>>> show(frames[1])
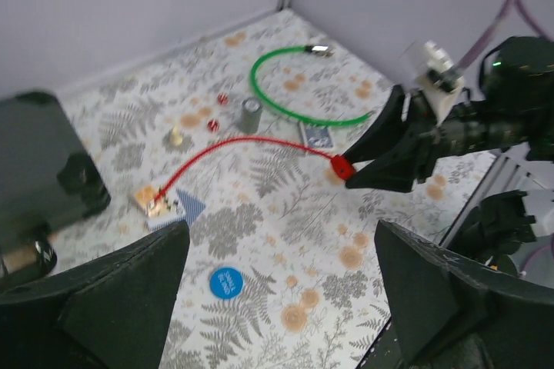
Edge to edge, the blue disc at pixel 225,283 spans 2.1 inches.
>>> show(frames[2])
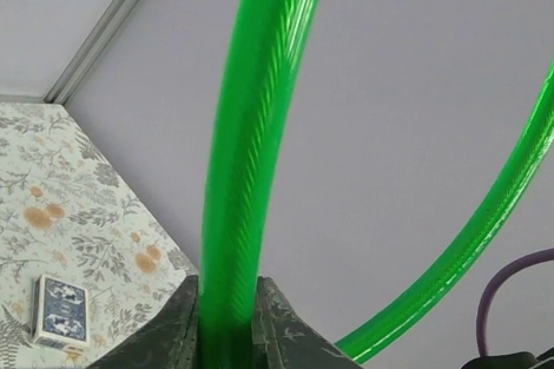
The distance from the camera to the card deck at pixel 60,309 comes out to 23.7 inches.
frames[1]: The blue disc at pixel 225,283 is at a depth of 20.1 inches.
